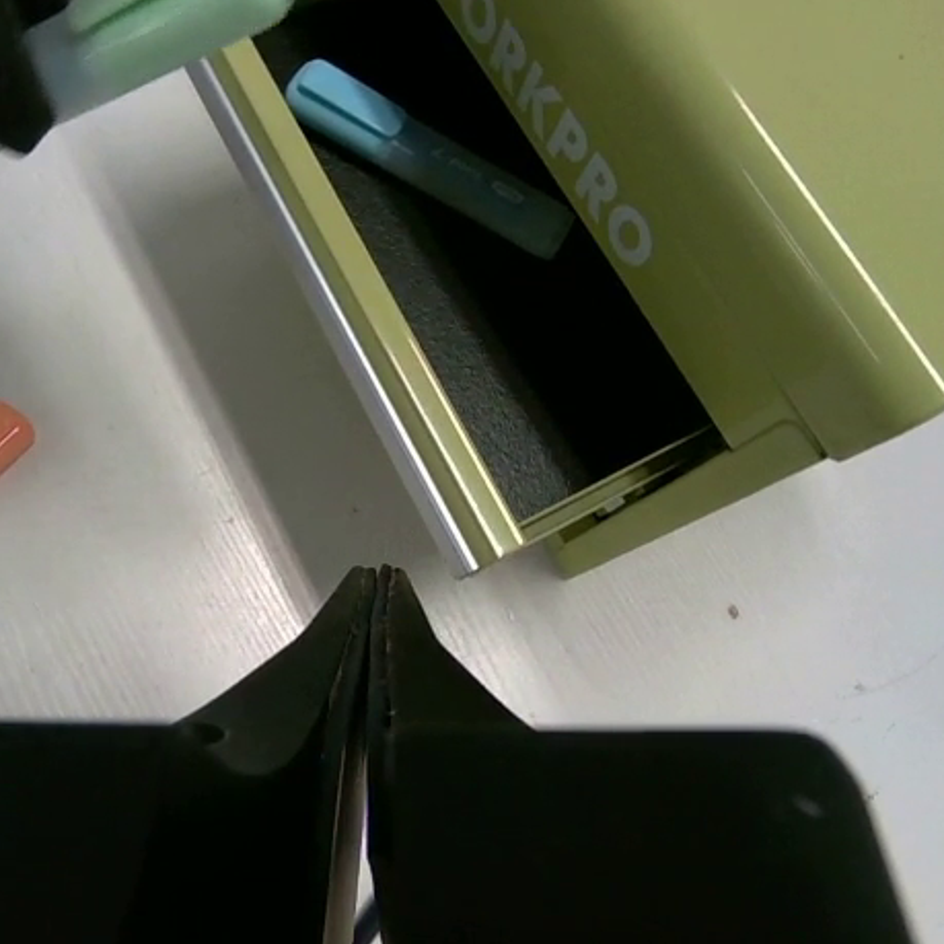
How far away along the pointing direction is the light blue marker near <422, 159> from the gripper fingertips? 8.0 in or so.
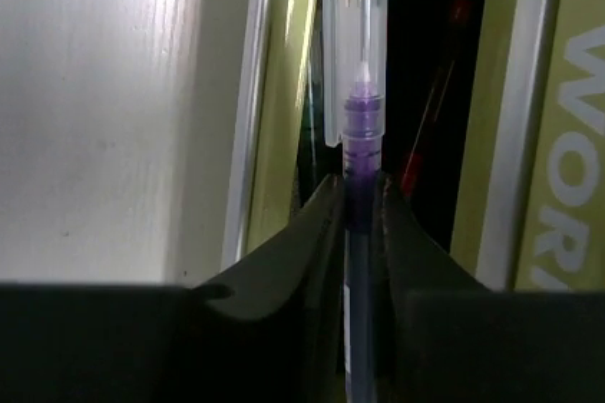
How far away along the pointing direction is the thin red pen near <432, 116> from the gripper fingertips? 3.4 in or so.
